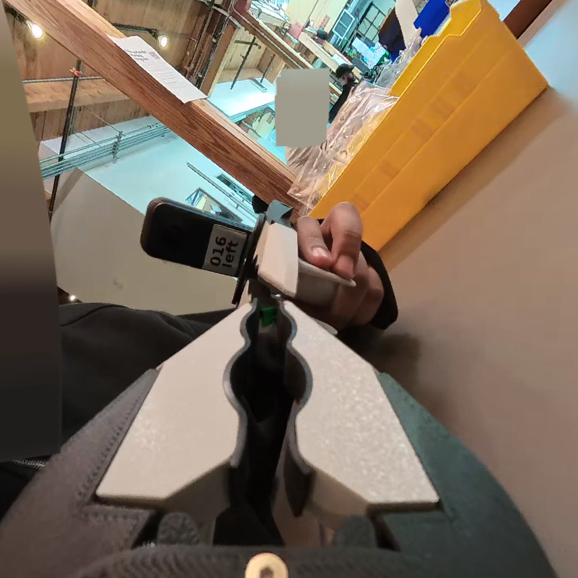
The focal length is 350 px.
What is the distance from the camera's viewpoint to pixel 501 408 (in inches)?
6.56

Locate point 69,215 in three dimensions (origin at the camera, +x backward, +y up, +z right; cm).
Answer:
(-435.7, 87.9, -273.8)

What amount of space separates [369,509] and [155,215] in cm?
25.0

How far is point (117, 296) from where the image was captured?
4.599 meters

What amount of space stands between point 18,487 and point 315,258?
238 mm

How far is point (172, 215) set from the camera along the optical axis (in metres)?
0.266

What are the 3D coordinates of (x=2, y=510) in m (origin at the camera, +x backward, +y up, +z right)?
(-0.191, -0.137, -0.178)

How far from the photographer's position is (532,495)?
12.9 centimetres

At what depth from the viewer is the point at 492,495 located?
0.206 feet

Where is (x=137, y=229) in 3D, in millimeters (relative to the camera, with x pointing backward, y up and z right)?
(-4246, 686, -1845)

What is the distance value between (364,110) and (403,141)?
0.617 feet

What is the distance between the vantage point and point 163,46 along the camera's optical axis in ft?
16.681

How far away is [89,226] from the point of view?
14.302 feet

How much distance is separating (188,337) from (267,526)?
191mm

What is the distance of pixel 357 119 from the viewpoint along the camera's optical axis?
1.845 ft

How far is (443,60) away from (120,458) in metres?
0.414

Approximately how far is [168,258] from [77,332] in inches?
5.26

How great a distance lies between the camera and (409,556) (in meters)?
0.052
